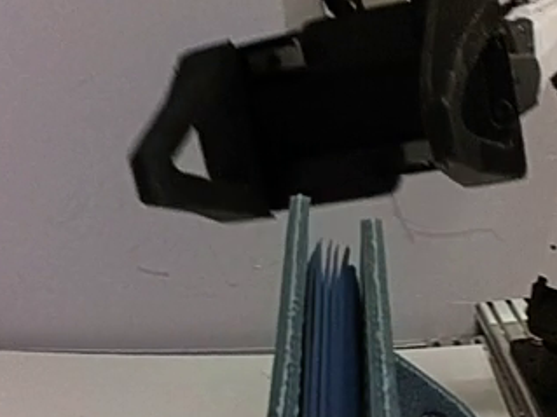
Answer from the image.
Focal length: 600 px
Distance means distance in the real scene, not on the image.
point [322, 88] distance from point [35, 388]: 0.684 m
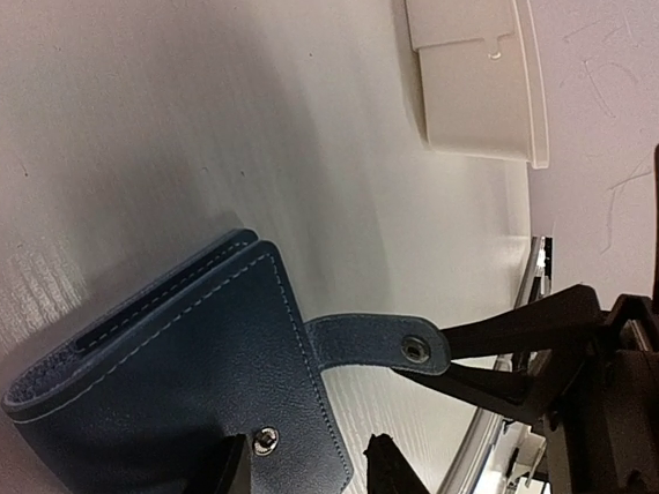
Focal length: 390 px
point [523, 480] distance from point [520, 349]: 0.832 m
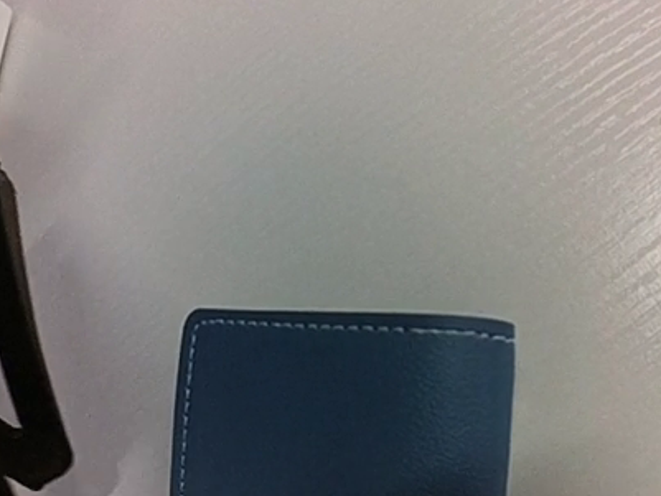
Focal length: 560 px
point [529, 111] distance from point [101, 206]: 0.135 m
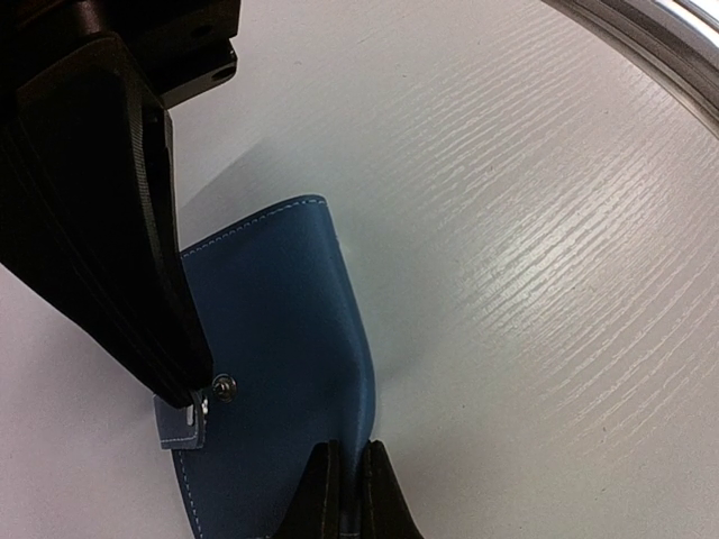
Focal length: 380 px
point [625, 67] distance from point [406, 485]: 0.169 m
